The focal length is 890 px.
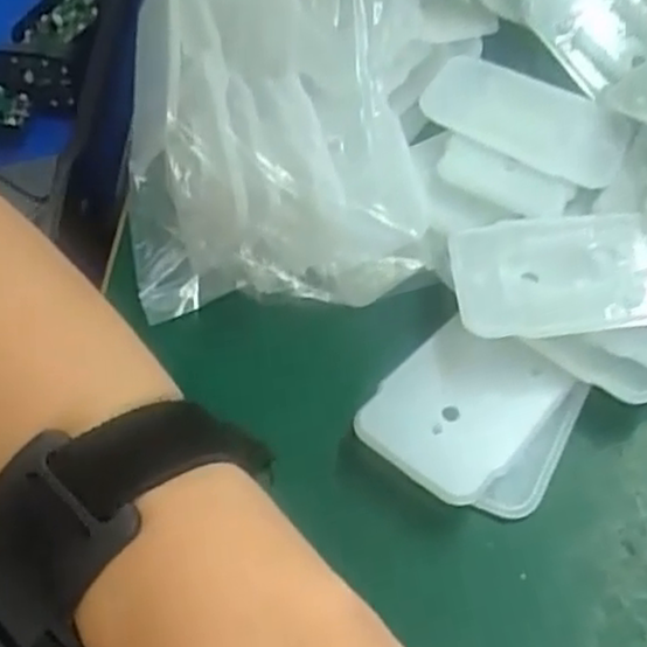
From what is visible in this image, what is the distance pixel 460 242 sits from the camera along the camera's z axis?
0.908 ft

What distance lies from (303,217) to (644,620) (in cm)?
15.2

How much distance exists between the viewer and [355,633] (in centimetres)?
19.6

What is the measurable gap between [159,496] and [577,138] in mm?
184

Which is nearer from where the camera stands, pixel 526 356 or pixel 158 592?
pixel 158 592

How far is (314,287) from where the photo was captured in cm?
29.0

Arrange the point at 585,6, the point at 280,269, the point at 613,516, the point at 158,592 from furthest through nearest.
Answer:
the point at 585,6, the point at 280,269, the point at 613,516, the point at 158,592

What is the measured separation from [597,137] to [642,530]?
128mm

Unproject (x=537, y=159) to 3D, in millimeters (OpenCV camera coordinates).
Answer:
(69, -53, 292)

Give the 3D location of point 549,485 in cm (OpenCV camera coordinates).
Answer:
(6.6, 4.7, 25.7)

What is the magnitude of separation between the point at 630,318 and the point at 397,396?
0.070 m

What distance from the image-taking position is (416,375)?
268 millimetres

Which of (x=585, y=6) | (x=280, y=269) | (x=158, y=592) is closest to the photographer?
(x=158, y=592)

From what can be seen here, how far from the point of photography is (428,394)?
10.36 inches

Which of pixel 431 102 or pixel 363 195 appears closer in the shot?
pixel 363 195

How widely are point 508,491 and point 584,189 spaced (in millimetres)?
103

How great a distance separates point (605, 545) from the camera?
0.249m

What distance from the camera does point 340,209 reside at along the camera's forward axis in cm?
27.4

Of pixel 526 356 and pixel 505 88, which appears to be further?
pixel 505 88

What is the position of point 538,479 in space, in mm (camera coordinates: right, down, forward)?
(62, 45, 256)

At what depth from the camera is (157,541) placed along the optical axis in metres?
0.196

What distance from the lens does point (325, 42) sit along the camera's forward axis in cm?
30.3

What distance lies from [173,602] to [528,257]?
14.8cm
